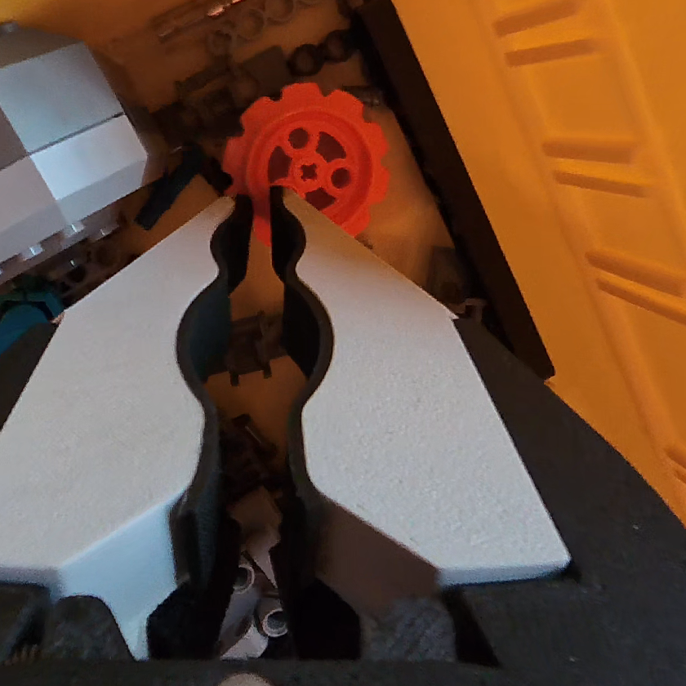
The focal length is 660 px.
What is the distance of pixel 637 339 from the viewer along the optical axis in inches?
5.28

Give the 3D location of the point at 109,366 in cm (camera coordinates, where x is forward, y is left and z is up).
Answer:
(8.6, 3.2, -0.3)

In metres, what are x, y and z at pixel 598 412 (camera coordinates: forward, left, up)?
(0.169, -0.059, -0.015)

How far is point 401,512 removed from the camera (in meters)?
0.073

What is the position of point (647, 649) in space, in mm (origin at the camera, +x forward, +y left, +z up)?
(65, -26, -26)

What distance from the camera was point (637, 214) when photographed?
0.360ft

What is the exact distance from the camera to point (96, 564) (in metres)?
0.066

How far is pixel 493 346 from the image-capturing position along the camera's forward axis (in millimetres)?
95

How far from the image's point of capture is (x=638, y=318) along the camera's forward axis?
12.9 centimetres

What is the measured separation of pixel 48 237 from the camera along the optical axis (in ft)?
0.323

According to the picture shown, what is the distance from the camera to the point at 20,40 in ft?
0.307

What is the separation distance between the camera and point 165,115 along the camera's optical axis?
5.77 inches
